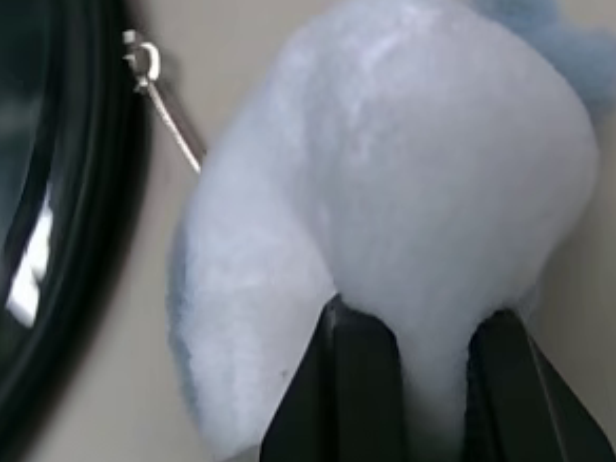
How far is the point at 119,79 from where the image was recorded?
0.191 metres

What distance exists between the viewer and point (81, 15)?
0.626ft

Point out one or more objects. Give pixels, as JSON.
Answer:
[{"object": "fluffy white plush ball", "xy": [401, 188]}]

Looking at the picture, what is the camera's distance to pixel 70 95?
0.618 feet

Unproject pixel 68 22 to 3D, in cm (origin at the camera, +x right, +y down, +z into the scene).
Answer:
(-5.3, -4.6, 19.1)

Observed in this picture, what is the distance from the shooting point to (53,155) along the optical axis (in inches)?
7.36

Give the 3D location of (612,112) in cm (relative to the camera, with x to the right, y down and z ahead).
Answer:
(7.2, -2.8, 19.2)

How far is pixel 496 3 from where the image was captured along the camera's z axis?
0.190 m

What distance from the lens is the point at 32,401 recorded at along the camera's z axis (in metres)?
0.183

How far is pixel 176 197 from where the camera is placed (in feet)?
0.626

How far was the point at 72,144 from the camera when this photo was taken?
0.187 meters
